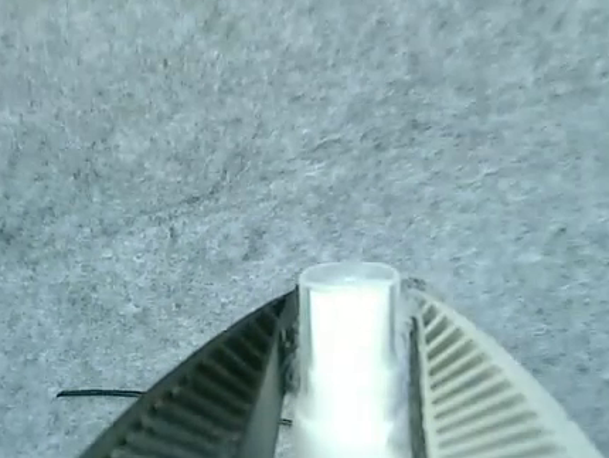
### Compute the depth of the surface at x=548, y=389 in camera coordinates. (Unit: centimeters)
22.7 centimeters

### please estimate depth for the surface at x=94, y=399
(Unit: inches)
10.9 inches

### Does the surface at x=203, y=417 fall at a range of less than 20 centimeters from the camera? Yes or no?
Yes

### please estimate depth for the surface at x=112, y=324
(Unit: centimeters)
26.3 centimeters

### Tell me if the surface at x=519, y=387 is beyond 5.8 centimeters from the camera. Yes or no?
Yes

